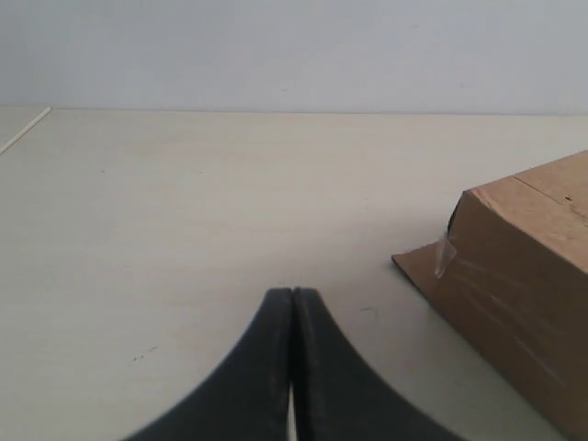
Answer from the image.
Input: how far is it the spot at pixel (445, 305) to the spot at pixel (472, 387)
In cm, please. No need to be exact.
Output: 6 centimetres
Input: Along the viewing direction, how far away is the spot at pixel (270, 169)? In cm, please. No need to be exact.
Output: 53 centimetres
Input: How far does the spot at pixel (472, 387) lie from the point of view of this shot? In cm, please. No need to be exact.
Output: 30 centimetres
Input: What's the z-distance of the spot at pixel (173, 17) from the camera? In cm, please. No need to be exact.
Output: 59 centimetres
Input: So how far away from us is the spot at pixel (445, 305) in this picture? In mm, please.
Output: 340 millimetres
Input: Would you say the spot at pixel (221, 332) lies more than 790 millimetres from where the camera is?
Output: no
